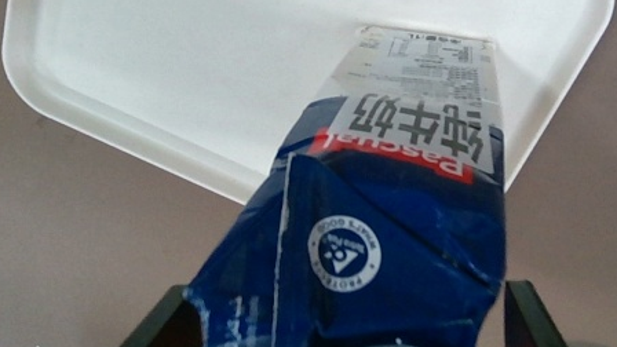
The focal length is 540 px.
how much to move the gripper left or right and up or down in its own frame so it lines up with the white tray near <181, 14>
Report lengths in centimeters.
Left: 10.5 centimeters, then up: 9.1 centimeters.
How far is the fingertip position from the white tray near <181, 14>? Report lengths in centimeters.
20.5 centimeters.
